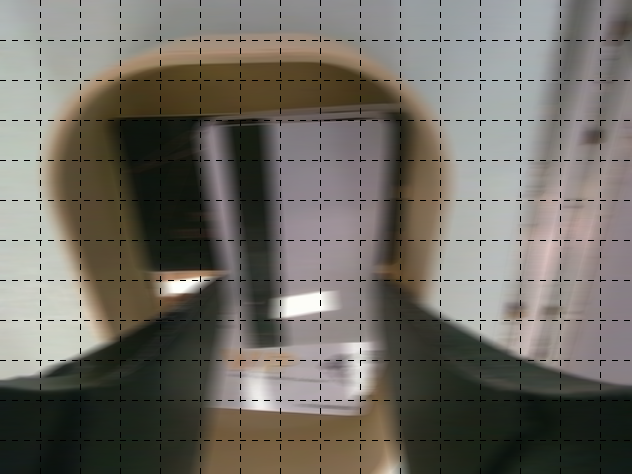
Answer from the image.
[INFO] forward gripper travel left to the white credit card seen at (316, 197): 12 millimeters
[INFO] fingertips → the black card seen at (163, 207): 52 millimeters
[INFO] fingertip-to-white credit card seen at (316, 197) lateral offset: Right: 6 millimeters
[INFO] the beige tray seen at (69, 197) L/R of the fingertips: Left
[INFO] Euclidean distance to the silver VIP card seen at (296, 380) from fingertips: 52 millimeters
